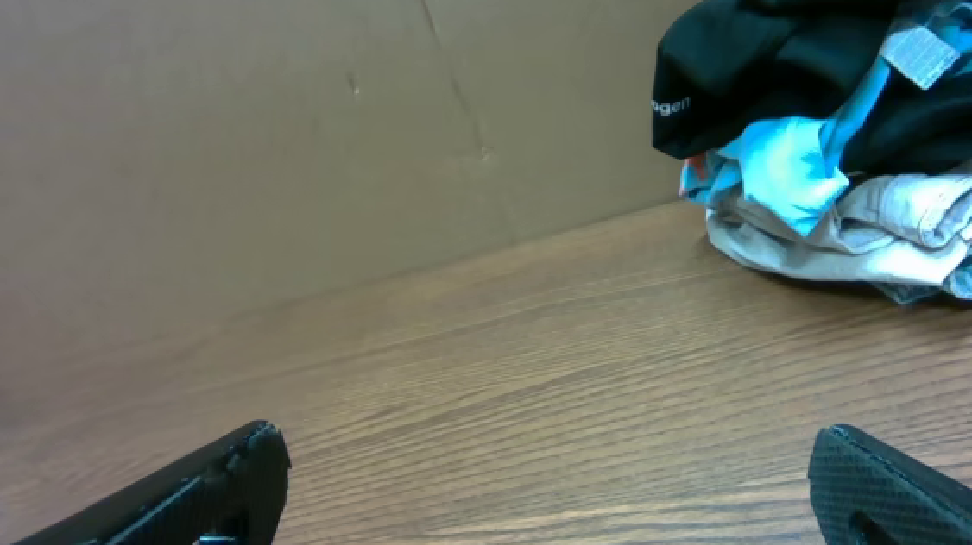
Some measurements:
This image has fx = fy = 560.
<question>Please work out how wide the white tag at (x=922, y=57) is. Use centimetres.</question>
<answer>about 2.9 centimetres</answer>
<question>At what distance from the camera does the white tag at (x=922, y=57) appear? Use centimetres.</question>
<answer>about 34.8 centimetres</answer>
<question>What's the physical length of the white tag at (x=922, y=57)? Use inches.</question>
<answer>about 1.6 inches</answer>
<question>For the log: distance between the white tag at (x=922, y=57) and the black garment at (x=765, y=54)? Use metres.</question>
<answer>about 0.097 metres</answer>
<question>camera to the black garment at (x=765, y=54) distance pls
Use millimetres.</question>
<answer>about 354 millimetres</answer>
